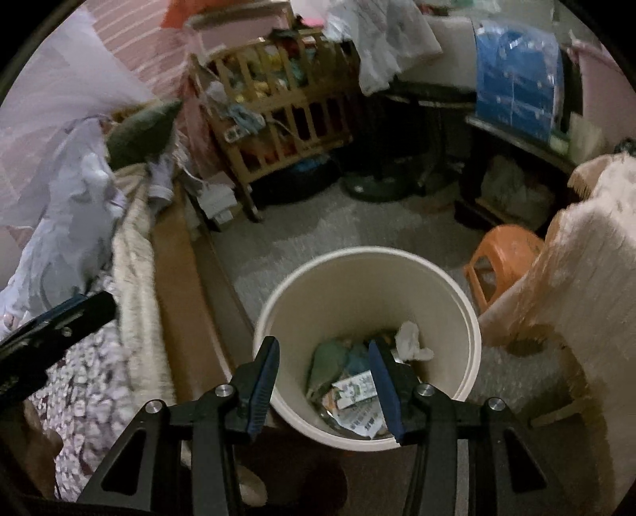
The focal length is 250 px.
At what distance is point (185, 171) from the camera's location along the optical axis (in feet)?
2.121

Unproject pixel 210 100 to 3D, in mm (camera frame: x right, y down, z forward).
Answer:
(-419, -693, 676)

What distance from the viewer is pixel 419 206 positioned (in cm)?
98.1

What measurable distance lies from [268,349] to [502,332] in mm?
408

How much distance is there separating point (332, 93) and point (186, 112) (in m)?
0.894

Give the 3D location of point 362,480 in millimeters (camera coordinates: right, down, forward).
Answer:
(96, 451, 412)

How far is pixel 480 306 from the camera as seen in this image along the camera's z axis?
0.599m

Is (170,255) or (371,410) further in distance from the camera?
(371,410)

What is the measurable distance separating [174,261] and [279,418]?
0.820 feet

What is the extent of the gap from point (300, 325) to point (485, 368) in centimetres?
51.6

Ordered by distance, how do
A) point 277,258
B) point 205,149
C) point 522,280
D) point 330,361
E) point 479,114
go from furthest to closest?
1. point 205,149
2. point 277,258
3. point 479,114
4. point 330,361
5. point 522,280

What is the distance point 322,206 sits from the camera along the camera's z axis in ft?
3.640

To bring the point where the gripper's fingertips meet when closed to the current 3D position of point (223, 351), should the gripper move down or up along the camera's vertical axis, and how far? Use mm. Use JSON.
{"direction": "down", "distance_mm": 26}

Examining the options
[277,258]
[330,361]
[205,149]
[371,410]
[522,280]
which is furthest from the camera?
[205,149]

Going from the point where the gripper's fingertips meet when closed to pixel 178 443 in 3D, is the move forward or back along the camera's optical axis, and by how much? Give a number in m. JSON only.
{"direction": "back", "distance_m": 0.068}

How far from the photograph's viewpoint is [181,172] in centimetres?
62.8

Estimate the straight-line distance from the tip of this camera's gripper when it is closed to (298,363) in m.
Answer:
0.276

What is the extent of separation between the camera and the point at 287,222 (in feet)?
3.535

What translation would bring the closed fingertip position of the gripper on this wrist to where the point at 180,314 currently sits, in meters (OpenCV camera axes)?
(-0.153, -0.001, 0.107)

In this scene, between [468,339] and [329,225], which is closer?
[468,339]

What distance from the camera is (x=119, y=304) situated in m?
0.227

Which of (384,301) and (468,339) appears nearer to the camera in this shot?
(468,339)

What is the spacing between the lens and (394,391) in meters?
0.077

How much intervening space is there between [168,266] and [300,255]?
646mm

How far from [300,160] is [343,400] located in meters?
1.066

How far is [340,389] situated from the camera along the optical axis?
0.328 metres

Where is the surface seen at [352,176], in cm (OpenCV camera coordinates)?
(16.6, -53.5, 116.2)
